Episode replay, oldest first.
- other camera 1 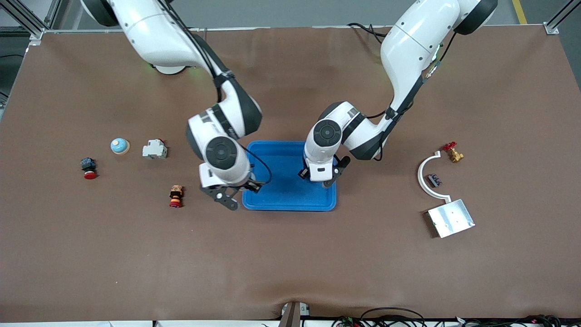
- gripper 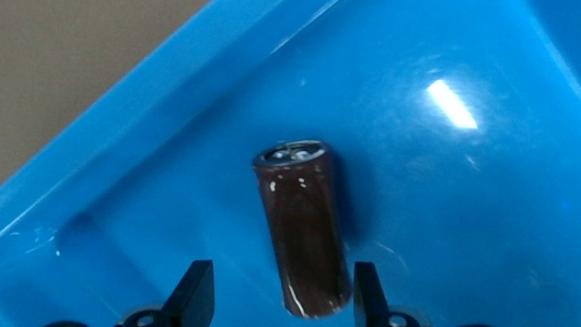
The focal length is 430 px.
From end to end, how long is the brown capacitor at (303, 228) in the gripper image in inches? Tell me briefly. The estimated length of the brown capacitor at (303, 228) in the gripper image is 2.6 inches.
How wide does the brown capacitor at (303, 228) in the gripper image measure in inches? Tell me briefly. The estimated width of the brown capacitor at (303, 228) in the gripper image is 1.0 inches.
